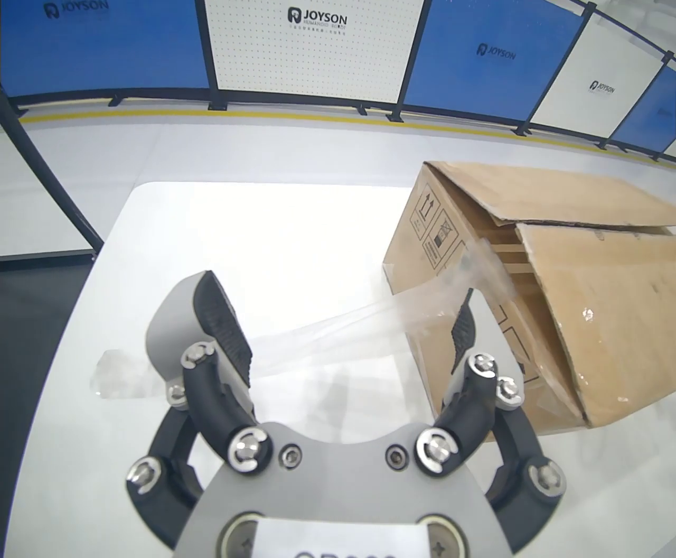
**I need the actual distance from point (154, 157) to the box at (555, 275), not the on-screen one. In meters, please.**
1.92

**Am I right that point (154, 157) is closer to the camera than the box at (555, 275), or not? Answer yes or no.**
No

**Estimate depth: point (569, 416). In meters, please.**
0.12

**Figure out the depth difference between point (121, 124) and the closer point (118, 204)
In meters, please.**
0.41

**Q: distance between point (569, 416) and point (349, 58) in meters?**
2.44

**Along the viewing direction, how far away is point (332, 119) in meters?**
2.03

